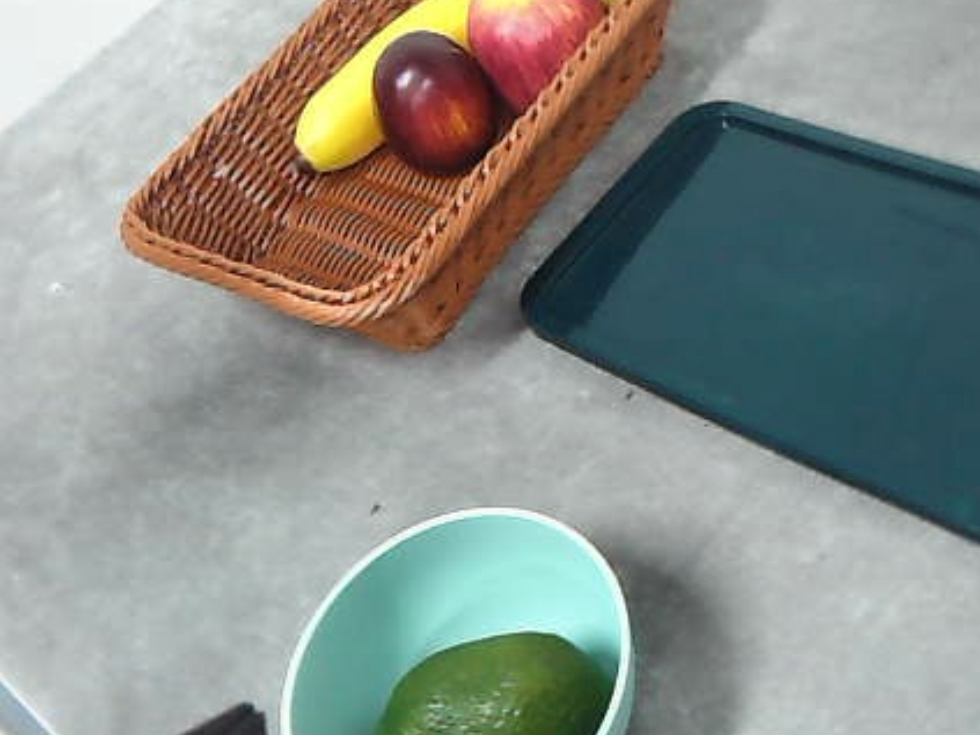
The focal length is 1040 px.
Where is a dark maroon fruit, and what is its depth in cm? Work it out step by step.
Location: (439, 100)
Edges: (390, 147), (473, 63)
Apparent size = √((473 − 390)² + (147 − 63)²) = 118 px
Actual size ≈ 6.0 cm
Depth = focal length × actual size / apparent size = 1040 × 6.0 / 118 = 52.9 cm
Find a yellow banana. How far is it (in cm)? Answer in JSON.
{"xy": [364, 82], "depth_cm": 54.9}
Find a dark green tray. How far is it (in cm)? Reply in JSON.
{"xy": [874, 314], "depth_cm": 44.0}
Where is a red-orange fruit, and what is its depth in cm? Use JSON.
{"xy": [534, 19], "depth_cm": 50.2}
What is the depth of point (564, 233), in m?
0.524
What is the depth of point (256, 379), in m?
0.524
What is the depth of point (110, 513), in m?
0.501
